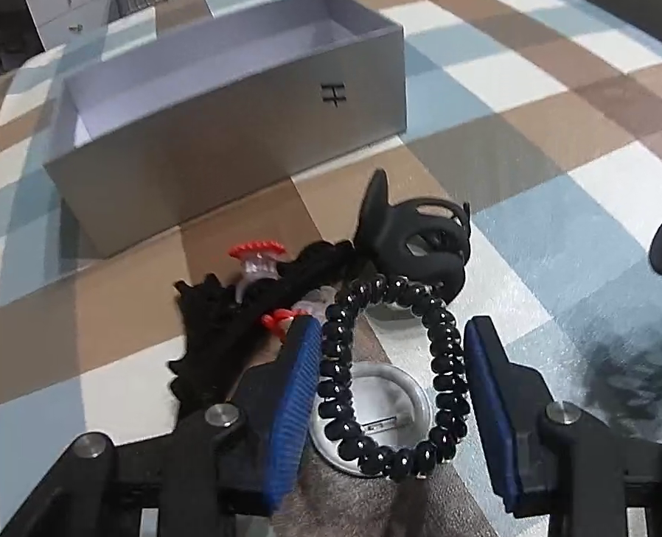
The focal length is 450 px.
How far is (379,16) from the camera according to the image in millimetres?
209

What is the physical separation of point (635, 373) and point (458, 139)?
0.154m

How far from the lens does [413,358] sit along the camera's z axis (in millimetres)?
164

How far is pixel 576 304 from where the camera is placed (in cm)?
16.4

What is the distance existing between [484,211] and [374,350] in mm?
86

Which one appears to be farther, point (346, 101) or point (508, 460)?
point (346, 101)

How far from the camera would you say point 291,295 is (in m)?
0.171

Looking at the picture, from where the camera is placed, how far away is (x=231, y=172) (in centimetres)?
21.5

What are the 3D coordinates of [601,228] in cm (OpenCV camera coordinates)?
(12.5, -1.6, 18.4)

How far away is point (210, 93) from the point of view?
0.590 feet

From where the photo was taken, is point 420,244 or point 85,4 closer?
point 420,244

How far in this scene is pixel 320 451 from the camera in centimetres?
14.6

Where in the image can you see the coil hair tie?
(392,378)

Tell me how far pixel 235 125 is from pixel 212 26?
0.315 ft

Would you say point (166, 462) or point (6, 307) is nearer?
point (166, 462)

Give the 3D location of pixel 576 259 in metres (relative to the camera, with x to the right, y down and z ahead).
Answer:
(0.105, -0.002, 0.176)

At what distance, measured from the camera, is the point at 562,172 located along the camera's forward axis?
0.209 m

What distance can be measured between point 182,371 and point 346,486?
0.222 feet
